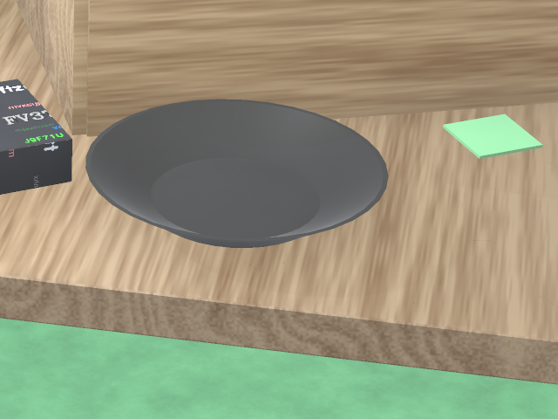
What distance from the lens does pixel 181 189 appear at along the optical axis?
1.309 m

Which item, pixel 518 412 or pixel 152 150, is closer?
pixel 152 150

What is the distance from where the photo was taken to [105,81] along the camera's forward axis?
1356 mm

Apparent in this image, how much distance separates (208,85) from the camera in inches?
54.19

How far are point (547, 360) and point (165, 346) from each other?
5.664 feet

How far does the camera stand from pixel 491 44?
1418mm

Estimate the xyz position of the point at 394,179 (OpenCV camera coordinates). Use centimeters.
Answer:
(7.0, -1.8, 134.5)

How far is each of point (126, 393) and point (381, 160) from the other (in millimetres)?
1531

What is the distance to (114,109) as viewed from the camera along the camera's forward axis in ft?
4.485

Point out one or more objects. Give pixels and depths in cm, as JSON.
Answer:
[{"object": "plate", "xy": [236, 171], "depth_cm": 133.3}]

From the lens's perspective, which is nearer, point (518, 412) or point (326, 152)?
point (326, 152)

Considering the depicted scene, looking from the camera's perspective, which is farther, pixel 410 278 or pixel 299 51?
pixel 299 51

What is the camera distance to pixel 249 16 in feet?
4.465

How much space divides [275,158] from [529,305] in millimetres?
205

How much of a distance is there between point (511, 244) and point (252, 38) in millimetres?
215

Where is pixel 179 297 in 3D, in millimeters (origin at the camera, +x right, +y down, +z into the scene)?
(-55, 48, 1213)

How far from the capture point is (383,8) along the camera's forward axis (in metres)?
1.384

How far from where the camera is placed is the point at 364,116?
1418mm
